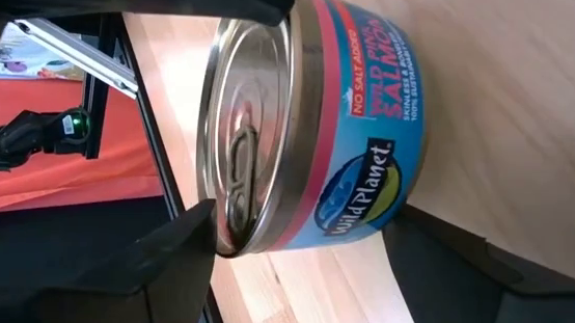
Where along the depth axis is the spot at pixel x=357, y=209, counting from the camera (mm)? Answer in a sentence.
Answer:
The spot at pixel x=357, y=209 has a depth from the camera of 93 mm.
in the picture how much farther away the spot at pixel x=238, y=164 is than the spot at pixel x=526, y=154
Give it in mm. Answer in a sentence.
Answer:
The difference in camera distance, the spot at pixel x=238, y=164 minus the spot at pixel x=526, y=154, is 25 mm.
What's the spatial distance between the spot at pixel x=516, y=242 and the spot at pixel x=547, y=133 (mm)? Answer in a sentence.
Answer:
A straight line from the spot at pixel x=516, y=242 to the spot at pixel x=547, y=133 would be 30 mm long.
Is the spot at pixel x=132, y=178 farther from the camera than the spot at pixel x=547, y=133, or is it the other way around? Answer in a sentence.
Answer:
Comparing the spot at pixel x=132, y=178 with the spot at pixel x=547, y=133, the object at greater depth is the spot at pixel x=132, y=178.
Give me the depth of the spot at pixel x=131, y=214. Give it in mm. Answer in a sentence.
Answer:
The picture puts the spot at pixel x=131, y=214 at a depth of 1973 mm.
